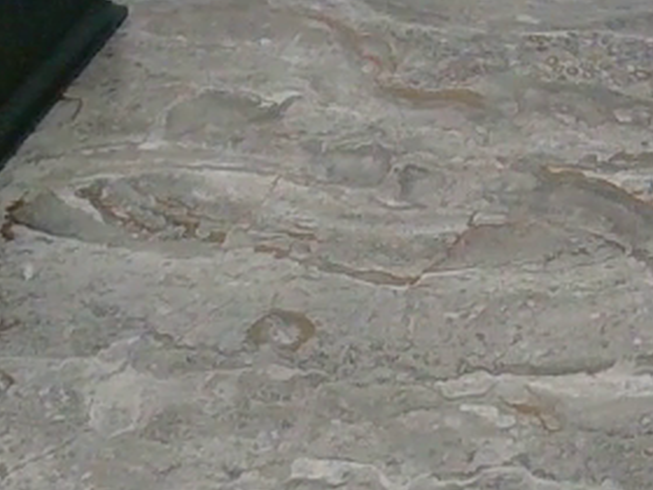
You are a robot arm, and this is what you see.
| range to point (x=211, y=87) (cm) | 26.6 |
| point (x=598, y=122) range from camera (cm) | 24.8 |
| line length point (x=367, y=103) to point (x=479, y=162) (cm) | 3.8 |
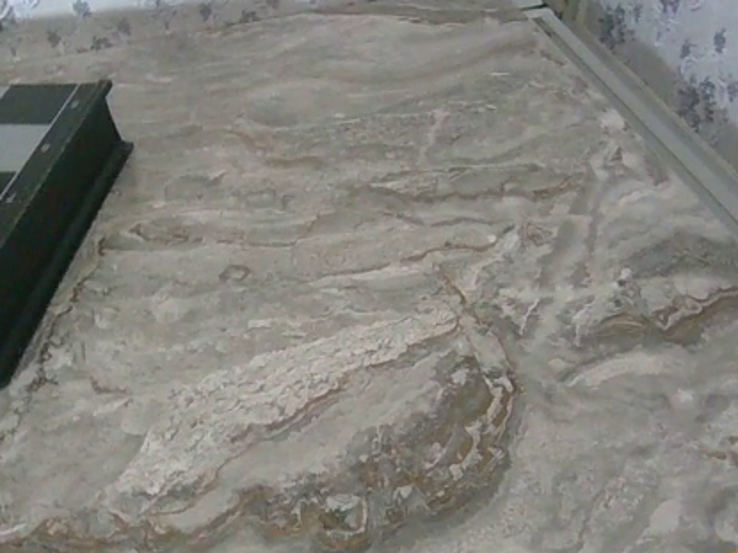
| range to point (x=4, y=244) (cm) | 29.3 |
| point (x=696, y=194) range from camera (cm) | 35.6 |
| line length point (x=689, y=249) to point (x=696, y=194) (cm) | 4.5 |
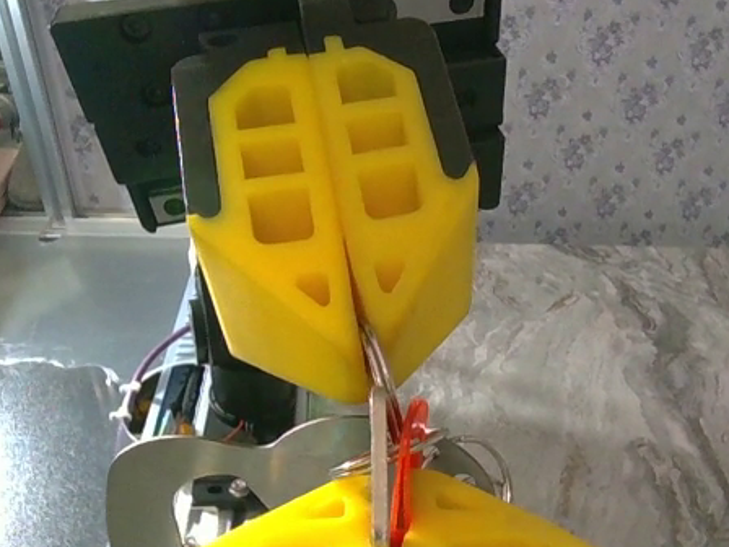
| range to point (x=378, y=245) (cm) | 10.3 |
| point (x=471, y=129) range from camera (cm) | 16.8 |
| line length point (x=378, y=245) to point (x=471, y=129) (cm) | 7.7 |
